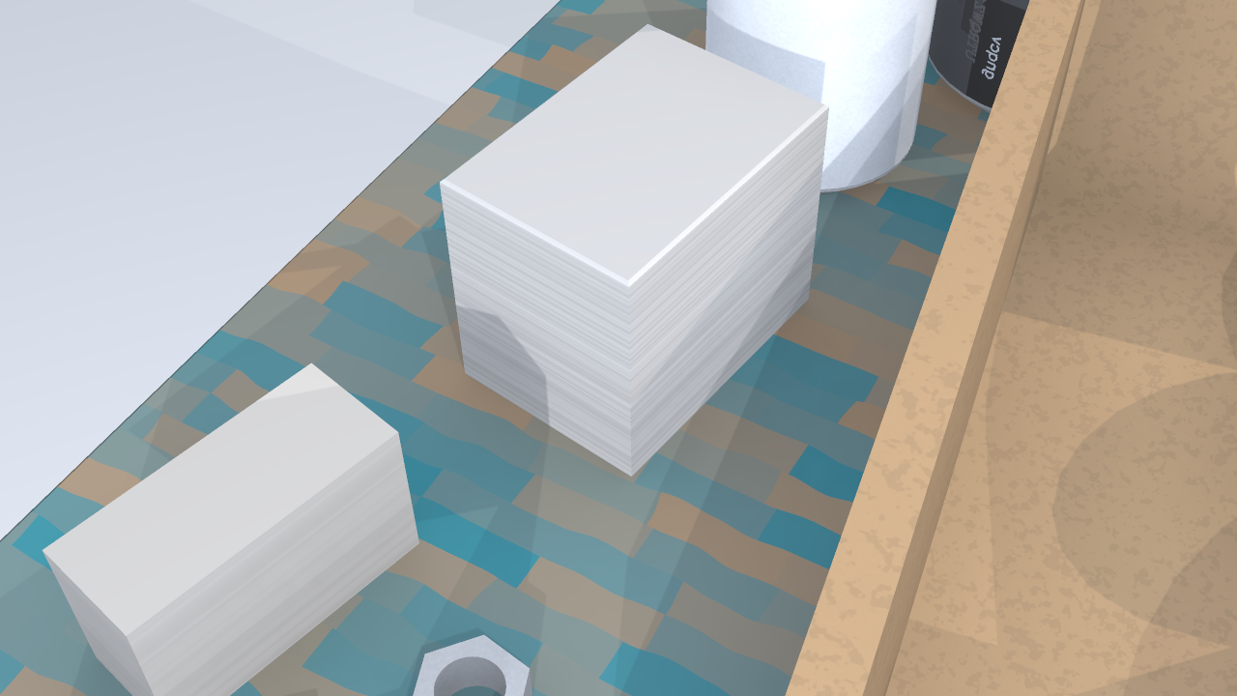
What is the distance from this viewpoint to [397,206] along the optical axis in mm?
371

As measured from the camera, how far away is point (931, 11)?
345mm

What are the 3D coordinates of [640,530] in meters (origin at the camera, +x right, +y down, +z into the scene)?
(0.004, 0.036, 0.305)

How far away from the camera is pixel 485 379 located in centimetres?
32.8

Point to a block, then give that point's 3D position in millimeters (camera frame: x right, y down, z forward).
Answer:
[240, 542], at (-65, 33, 262)

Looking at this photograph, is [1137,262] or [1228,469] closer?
[1228,469]

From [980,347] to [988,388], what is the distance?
0.183 ft

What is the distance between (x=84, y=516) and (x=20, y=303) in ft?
3.71

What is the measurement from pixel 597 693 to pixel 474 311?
0.08 metres

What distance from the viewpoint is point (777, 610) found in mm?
291

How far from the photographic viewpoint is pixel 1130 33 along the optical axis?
32.9 centimetres

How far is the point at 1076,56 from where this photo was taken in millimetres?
338

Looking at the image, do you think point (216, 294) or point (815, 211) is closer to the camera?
point (815, 211)

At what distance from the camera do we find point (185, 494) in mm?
269

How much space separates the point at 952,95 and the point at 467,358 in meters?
0.15

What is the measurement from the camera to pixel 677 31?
0.42 metres

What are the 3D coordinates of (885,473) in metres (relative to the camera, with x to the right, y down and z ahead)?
(0.038, 0.018, 0.219)

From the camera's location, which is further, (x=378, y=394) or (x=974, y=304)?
(x=378, y=394)
